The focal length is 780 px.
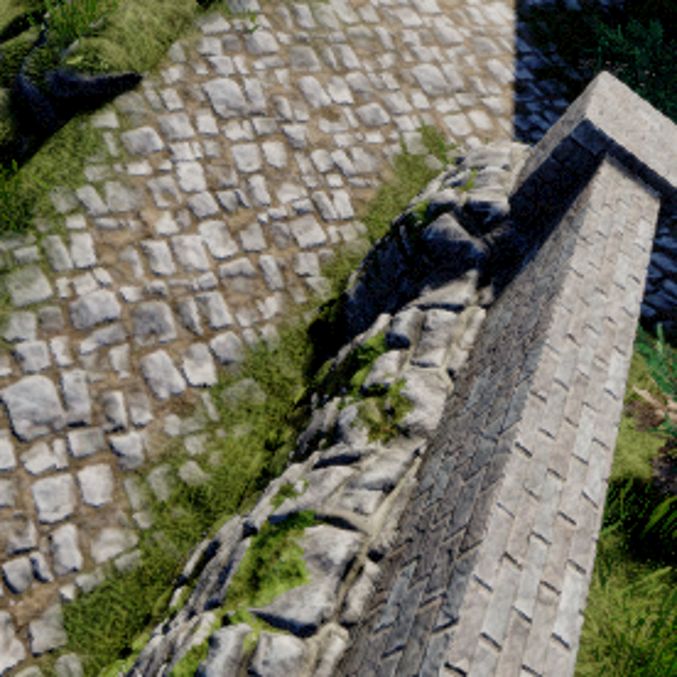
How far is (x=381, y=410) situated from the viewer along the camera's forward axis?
512 cm

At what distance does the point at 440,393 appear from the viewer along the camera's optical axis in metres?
5.09

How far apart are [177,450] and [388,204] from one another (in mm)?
3692

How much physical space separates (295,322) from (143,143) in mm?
2332

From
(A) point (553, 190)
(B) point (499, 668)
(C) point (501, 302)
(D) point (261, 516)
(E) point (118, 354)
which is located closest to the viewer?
(B) point (499, 668)

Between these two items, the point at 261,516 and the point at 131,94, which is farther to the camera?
the point at 131,94

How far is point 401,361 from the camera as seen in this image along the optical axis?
5.45m

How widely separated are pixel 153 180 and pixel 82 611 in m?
4.03

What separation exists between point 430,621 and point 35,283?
4.91 meters

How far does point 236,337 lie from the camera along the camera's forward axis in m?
7.16

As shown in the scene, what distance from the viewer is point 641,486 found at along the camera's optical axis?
5112mm

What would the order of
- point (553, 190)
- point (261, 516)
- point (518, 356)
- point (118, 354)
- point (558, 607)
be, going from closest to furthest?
point (558, 607) < point (518, 356) < point (261, 516) < point (553, 190) < point (118, 354)

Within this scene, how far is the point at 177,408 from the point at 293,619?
321 centimetres

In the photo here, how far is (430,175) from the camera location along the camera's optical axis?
8.98m

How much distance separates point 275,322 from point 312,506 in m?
3.18

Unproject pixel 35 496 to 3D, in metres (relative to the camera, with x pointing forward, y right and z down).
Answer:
(5.87, -2.34, 1.23)

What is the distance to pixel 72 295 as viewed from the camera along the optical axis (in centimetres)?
670

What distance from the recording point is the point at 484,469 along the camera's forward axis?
3.63 m

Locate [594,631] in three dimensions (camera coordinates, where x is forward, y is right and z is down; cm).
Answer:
(406, 131, 152)

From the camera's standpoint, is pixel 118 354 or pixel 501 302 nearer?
pixel 501 302

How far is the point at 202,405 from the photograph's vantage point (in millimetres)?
6746

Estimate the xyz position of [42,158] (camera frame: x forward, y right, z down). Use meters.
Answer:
(7.20, -2.75, -1.65)

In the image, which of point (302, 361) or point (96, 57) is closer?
point (302, 361)
